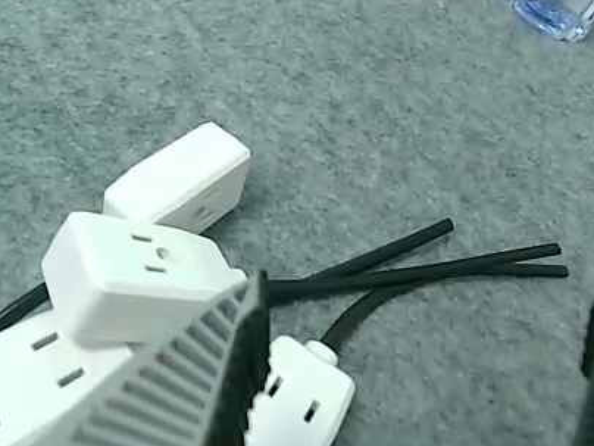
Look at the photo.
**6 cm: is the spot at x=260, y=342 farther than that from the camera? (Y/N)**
Y

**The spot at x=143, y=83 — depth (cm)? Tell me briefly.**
Looks like 22.3 cm.

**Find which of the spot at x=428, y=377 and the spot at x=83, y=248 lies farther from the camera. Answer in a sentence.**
It would be the spot at x=428, y=377.

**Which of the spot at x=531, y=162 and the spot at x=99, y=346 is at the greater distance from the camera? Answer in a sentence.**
It would be the spot at x=531, y=162.

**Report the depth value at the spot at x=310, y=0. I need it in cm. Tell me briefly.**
Approximately 27.6 cm.

